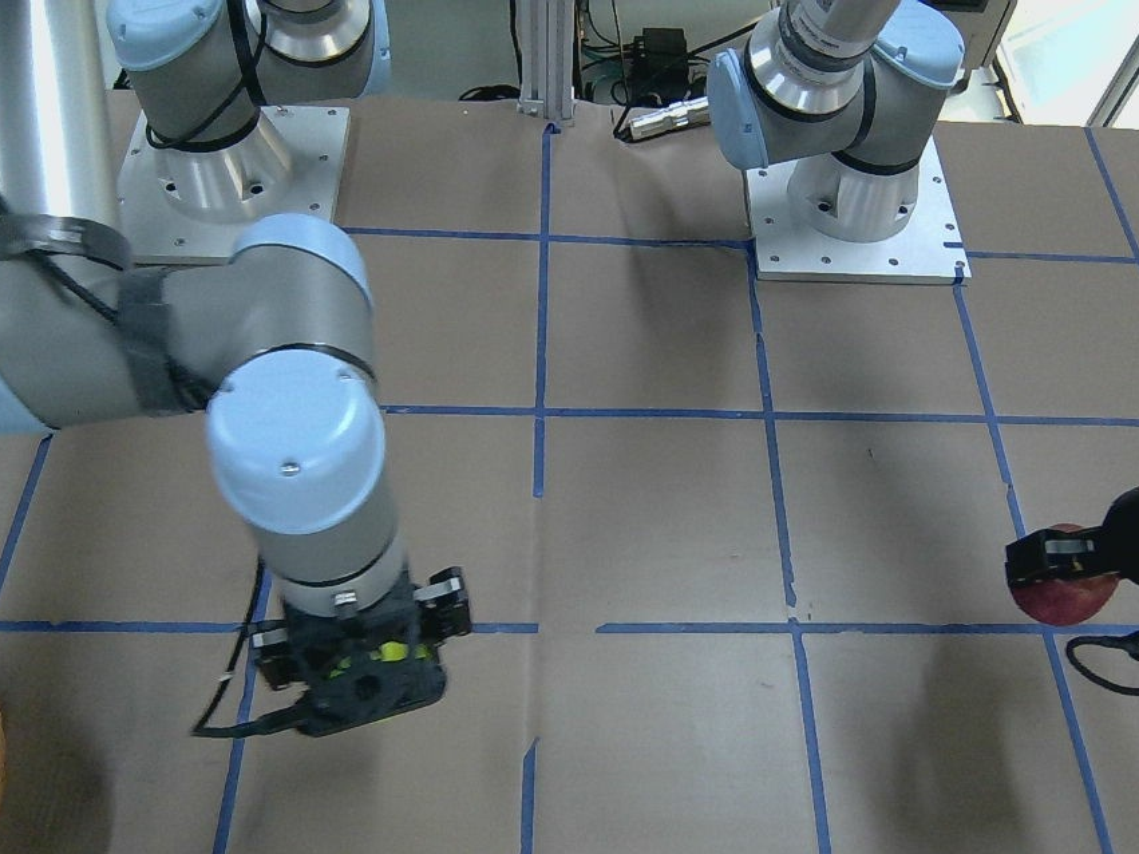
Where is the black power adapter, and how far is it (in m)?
(659, 56), 2.219 m
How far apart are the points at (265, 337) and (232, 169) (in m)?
0.669
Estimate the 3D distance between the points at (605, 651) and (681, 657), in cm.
6.9
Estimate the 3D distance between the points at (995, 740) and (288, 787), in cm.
61.1
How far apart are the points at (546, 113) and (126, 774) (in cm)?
88.0
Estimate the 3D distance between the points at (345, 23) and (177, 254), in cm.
33.1
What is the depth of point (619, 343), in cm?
102.7
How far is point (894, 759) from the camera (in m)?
0.808
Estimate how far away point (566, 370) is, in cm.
99.8
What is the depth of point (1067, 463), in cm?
97.3
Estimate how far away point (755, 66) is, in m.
0.876
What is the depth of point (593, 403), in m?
0.984
